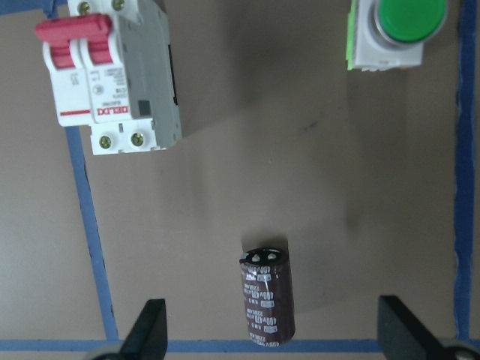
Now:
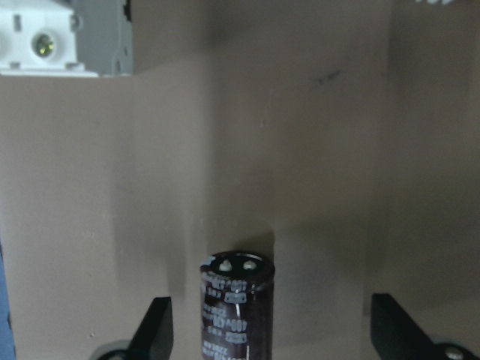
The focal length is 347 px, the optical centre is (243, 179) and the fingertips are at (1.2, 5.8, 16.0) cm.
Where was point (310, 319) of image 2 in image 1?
[319, 291]
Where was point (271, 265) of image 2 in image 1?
[286, 255]
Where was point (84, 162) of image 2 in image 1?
[155, 197]
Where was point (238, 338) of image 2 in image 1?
[269, 303]
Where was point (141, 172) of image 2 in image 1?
[193, 201]
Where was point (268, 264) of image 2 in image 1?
[284, 254]
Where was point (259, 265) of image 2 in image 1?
[277, 255]
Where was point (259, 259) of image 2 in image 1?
[278, 252]
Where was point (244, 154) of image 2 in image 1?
[260, 182]
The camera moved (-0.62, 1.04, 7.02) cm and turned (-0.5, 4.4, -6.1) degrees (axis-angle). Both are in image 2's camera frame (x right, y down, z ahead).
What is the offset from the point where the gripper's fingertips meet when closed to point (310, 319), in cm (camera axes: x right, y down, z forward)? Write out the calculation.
Match in image 1: (319, 291)
Lens distortion: small
Without the rotation = (319, 291) rotated by (0.5, -4.4, 6.1) degrees = (279, 292)
Parallax in x = 279 - 310 = -31 px
Pixels from centre = 279 - 243 = 36 px
Depth = (focal length · move right - pixels from centre · move ahead) / parallax = (347 · (-0.62) - 36 · 7.02) / (-31) = (-215.14 - 252.72) / (-31) = -467.86 / (-31) = 15.1 cm
Right of the camera = (x - centre x) · depth / focal length = (310 - 243) · 15.1 / 347 = 2.9 cm
Down from the camera = (y - centre y) · depth / focal length = (319 - 179) · 15.1 / 347 = 6.1 cm
From the fingertips = (right, down, depth) - fingertips = (2.9, 6.1, 15.1) - (1.2, 5.8, 16.0) = (1.7, 0.3, -0.9) cm
Between the fingers? yes
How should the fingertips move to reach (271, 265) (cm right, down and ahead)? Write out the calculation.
Match in image 1: (286, 255)
Lens distortion: small
Without the rotation = (286, 255) rotated by (0.5, -4.4, 6.1) degrees = (251, 254)
Parallax in x = 251 - 271 = -20 px
Pixels from centre = 251 - 243 = 8 px
Depth = (focal length · move right - pixels from centre · move ahead) / parallax = (347 · (-0.62) - 8 · 7.02) / (-20) = (-215.14 - 56.16) / (-20) = -271.3 / (-20) = 13.6 cm
Right of the camera = (x - centre x) · depth / focal length = (271 - 243) · 13.6 / 347 = 1.1 cm
Down from the camera = (y - centre y) · depth / focal length = (265 - 179) · 13.6 / 347 = 3.4 cm
From the fingertips = (right, down, depth) - fingertips = (1.1, 3.4, 13.6) - (1.2, 5.8, 16.0) = (-0.1, -2.4, -2.4) cm
Between the fingers? no
